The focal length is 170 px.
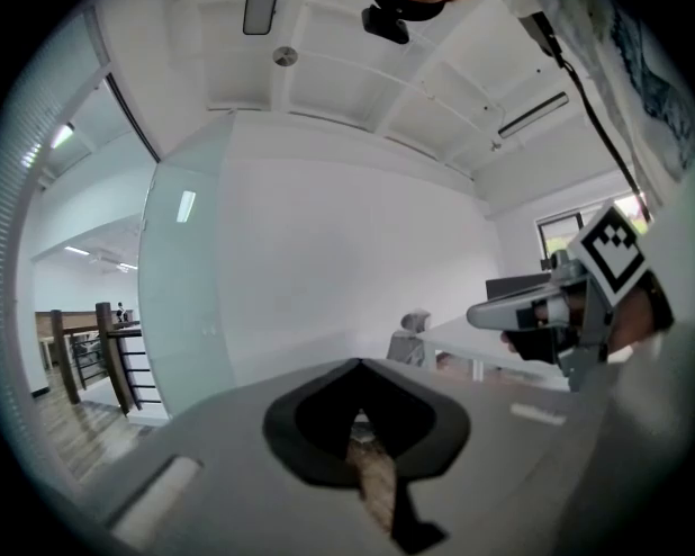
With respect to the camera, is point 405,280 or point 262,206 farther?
point 405,280

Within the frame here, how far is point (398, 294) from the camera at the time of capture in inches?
64.40

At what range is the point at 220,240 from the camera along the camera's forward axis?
1110mm

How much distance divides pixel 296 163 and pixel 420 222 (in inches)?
58.87

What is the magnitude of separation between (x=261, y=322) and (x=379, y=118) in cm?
274.0

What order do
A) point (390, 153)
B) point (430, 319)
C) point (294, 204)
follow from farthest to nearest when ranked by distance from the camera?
point (390, 153), point (294, 204), point (430, 319)

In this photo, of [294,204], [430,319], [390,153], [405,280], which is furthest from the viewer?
[390,153]

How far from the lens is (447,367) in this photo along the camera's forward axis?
1.523 m

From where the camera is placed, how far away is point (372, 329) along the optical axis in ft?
4.906

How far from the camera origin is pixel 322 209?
56.55 inches

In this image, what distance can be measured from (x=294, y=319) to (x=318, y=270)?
43.2cm

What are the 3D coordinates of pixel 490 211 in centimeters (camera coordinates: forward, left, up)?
(274.2, -299.0, 138.8)

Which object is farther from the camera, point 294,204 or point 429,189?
point 429,189

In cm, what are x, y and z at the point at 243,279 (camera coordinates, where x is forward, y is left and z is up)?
(115.3, 77.5, -1.5)

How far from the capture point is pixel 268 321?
118.9cm

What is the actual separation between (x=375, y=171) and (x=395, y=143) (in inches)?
39.31

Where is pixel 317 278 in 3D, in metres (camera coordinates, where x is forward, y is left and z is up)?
(1.363, 0.242, -0.005)

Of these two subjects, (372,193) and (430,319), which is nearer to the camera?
(430,319)

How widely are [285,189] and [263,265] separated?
688mm

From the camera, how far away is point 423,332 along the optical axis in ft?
3.106

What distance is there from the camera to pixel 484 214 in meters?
2.628

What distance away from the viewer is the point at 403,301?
5.409ft

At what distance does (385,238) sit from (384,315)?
76.5 centimetres
